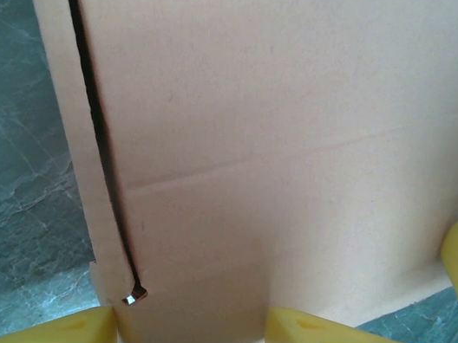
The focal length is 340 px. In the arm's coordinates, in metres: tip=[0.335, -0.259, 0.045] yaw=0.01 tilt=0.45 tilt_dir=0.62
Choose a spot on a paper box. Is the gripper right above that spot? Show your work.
Paper box: pixel (260, 161)
Where the gripper would land: (190, 322)
Offset right in the image ≈ 0.016 m
Offset up in the image ≈ 0.044 m
Image right, in the arm's axes = (cos(yaw), sin(yaw)) = (cos(0.01), sin(0.01)) = (1.000, 0.010)
Image up, in the arm's axes = (-sin(yaw), cos(yaw)) = (-0.010, 1.000)
Move = offset right * image right + offset up * image up = 0.016 * (1.000, 0.010) + 0.044 * (-0.010, 1.000) = (0.016, 0.044) m
Goal = tip + move = (0.335, -0.259) + (0.016, 0.044) = (0.351, -0.215) m
Distance to move = sqrt(0.016^2 + 0.044^2) = 0.047 m
Lined up (within 0.02 m)? 0.047 >= 0.02, so no
